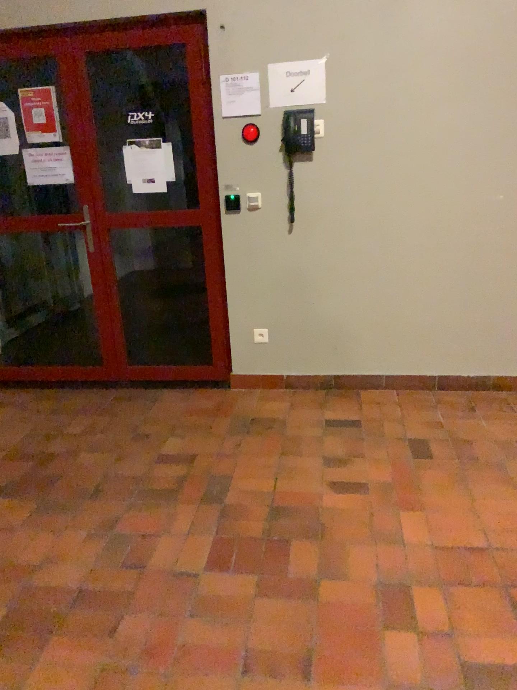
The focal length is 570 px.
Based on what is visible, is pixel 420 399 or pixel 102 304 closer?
pixel 420 399

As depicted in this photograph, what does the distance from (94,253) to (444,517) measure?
8.25ft

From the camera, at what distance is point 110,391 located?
3.69 meters

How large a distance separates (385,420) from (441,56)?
1.88 metres

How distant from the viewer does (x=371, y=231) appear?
3174mm

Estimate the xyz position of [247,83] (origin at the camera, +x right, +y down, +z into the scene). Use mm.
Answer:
(-51, -1344, 3020)

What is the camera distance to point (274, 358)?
3.52m

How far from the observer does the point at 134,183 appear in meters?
3.38

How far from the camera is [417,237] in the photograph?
10.3ft

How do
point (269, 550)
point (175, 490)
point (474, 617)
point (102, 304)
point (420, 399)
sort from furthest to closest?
1. point (102, 304)
2. point (420, 399)
3. point (175, 490)
4. point (269, 550)
5. point (474, 617)

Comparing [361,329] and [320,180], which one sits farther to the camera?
[361,329]

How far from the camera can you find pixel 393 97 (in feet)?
9.67

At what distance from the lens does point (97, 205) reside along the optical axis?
3.45m

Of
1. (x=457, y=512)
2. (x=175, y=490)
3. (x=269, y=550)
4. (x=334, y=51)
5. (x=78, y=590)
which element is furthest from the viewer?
(x=334, y=51)

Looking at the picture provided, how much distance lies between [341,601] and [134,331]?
3.18 m

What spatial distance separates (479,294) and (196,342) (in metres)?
2.14

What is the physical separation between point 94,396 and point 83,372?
1.05ft

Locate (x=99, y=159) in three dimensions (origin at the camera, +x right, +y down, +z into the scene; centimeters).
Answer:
(-94, -106, 339)

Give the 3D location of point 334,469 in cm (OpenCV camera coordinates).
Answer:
(35, 61, 262)

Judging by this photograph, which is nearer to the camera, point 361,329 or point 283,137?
point 283,137

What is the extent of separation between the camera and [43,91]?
3.30m

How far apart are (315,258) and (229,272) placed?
0.52m

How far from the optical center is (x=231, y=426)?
310cm
